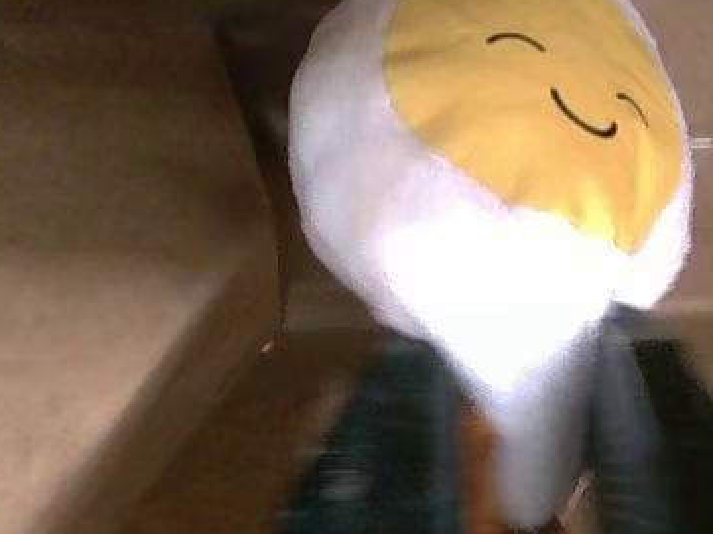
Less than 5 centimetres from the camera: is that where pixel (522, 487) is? nope
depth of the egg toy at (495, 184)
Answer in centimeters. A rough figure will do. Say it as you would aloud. eight centimetres
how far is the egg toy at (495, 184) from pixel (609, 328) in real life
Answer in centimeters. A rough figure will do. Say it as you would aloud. two centimetres
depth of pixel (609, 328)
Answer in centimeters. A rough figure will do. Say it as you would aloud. nine centimetres
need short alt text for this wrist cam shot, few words Gripper at a smiling white and yellow toy
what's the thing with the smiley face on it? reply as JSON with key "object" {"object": "plush toy"}
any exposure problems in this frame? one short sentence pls Yes, there's a blown-out white patch just above the gripper fingers.
